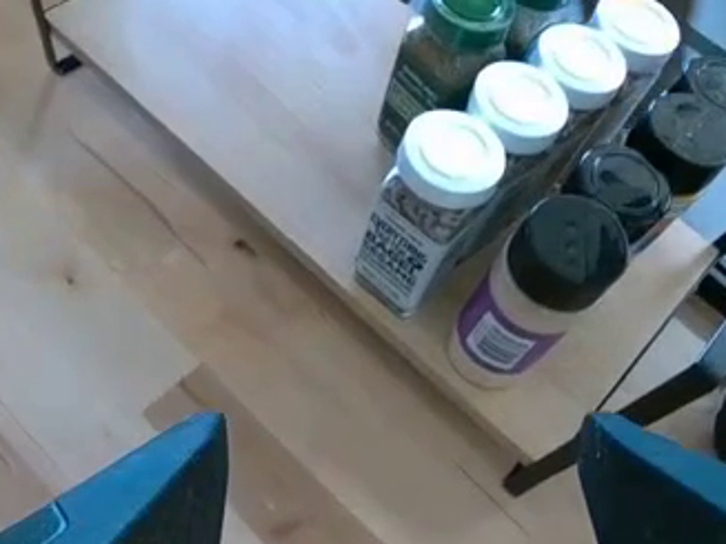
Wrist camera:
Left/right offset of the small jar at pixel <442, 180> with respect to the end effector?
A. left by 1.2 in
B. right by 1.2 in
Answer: B
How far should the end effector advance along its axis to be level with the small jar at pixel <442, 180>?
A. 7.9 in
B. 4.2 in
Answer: A
